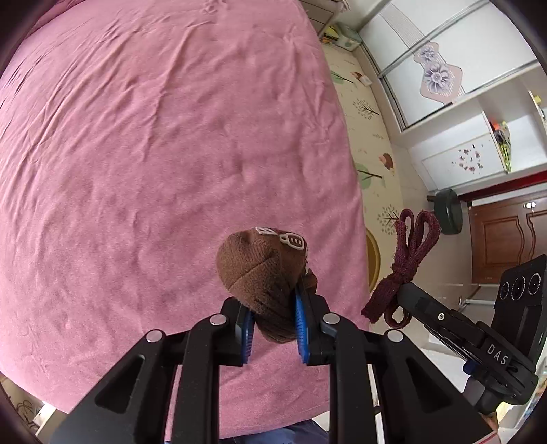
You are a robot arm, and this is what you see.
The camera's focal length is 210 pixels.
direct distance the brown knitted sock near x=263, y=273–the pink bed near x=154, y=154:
277 mm
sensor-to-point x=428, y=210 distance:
1305 mm
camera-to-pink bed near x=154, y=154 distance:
260 mm
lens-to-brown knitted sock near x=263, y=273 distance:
85 mm
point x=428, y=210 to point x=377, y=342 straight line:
1701 mm
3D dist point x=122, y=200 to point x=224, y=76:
282 mm
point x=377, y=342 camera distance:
68 mm
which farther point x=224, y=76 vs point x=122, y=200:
point x=224, y=76
